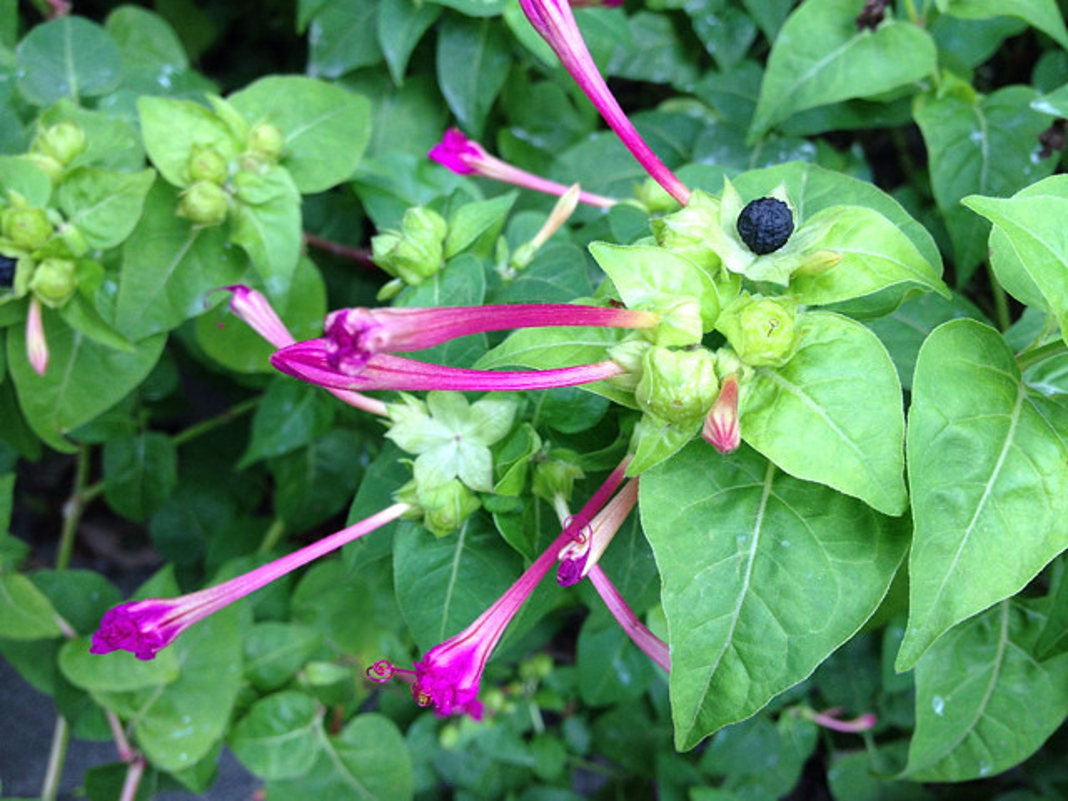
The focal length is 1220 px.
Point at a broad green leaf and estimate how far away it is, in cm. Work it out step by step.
Position in the image: (755, 579)
Endpoints: (691, 746), (781, 476)
Apparent size = √((781 - 691)² + (746 - 476)²) = 285 px
Real size ≈ 3.7 cm
Depth = focal length × real size / apparent size = 1220 × 3.7 / 285 = 15.8 cm
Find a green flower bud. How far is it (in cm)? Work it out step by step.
Position in the image: (678, 384)
Endpoints: (634, 394), (715, 374)
Apparent size = √((715 - 634)² + (394 - 374)²) = 83 px
Real size ≈ 1.0 cm
Depth = focal length × real size / apparent size = 1220 × 1.0 / 83 = 14.7 cm
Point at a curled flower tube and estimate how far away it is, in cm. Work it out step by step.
Position in the image: (201, 604)
Endpoints: (90, 651), (408, 508)
Apparent size = √((408 - 90)² + (651 - 508)²) = 349 px
Real size ≈ 5.0 cm
Depth = focal length × real size / apparent size = 1220 × 5.0 / 349 = 17.5 cm
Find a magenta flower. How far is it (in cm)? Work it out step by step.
Position in the image: (454, 324)
Endpoints: (327, 337), (654, 314)
Apparent size = √((654 - 327)² + (337 - 314)²) = 328 px
Real size ≈ 3.7 cm
Depth = focal length × real size / apparent size = 1220 × 3.7 / 328 = 13.8 cm
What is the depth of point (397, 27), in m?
0.260
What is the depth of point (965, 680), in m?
0.207
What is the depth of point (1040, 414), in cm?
16.5
